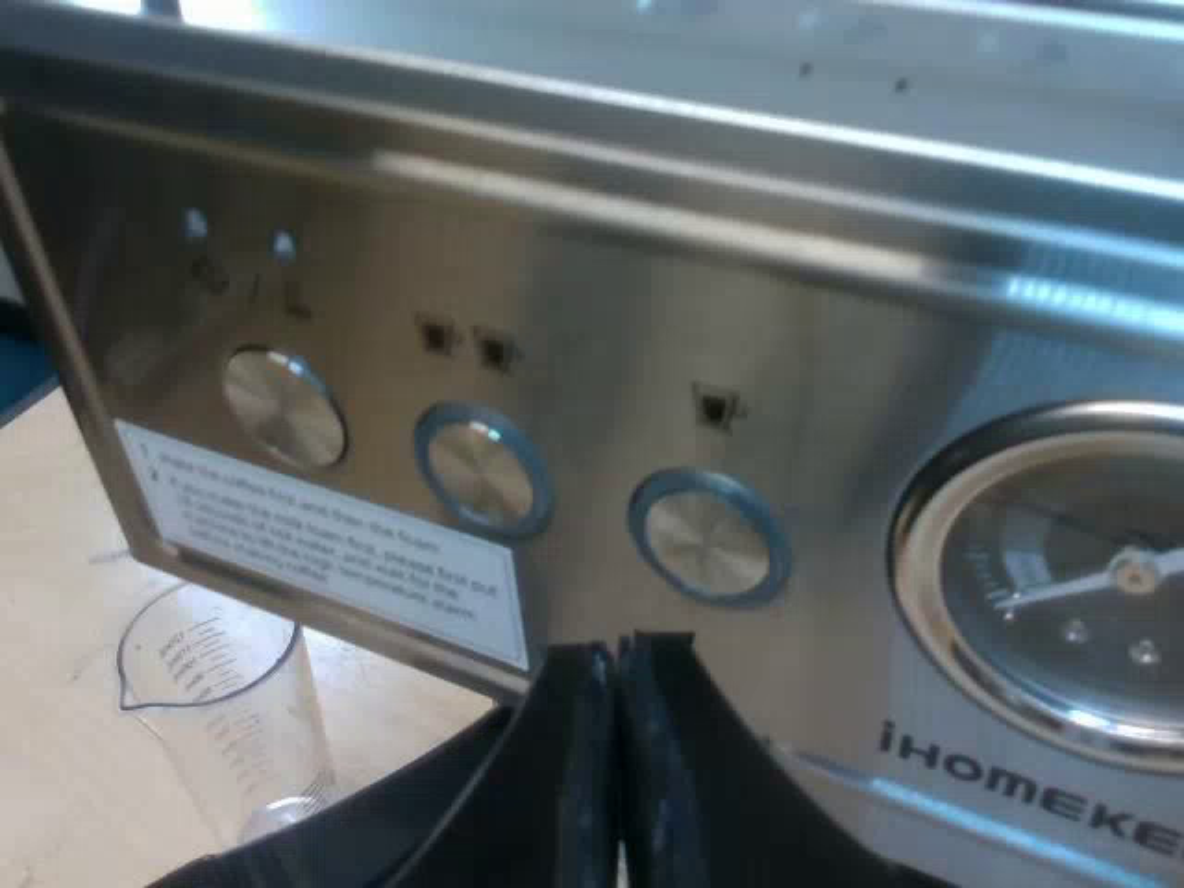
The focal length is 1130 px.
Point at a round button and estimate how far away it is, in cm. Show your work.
Pixel: (278, 396)
Opposite edges: (238, 352), (332, 463)
Size in the image = sqrt((332 - 238)**2 + (463 - 352)**2) = 145 px
Physical size ~ 1.9 cm
Depth = focal length * physical size / size in the image = 1130 * 1.9 / 145 = 14.8 cm
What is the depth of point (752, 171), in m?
0.10
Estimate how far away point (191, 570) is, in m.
0.19
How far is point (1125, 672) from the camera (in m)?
0.12
